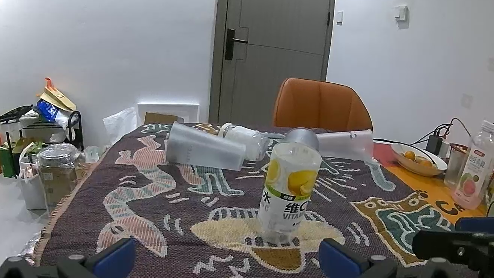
Hit the fruit bowl seen at 428,171 from its left side, as seen in the image: would it move toward the picture's middle?
Answer: no
Compared with panning left, does panning the camera right carry more or less chance of the fruit bowl seen at 428,171 blocking the middle of the view?
Answer: more
